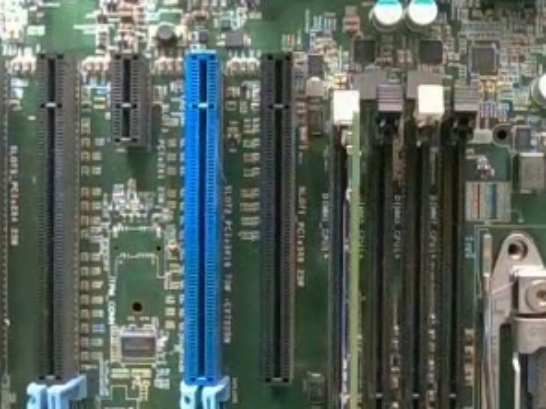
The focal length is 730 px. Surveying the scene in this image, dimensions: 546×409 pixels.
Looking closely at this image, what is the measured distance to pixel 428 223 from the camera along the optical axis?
20.0 cm

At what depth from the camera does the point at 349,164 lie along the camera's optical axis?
7.80 inches

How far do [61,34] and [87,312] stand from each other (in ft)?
0.259

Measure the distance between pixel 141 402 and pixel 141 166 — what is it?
6.7cm

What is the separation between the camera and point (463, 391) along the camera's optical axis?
199mm

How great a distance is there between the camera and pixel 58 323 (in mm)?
199

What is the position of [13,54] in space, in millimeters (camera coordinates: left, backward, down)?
(73, -210, -42)

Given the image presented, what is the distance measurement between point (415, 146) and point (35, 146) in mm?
106

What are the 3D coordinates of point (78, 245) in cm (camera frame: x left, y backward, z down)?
(5.4, -20.8, 1.2)

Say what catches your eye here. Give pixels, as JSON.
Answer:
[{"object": "ram", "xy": [353, 308]}]

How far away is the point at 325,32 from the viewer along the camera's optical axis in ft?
0.674

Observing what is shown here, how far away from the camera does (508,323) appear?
198mm

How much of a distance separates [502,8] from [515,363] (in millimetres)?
100

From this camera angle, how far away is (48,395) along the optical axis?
19.3cm

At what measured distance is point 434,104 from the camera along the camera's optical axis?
0.184 metres
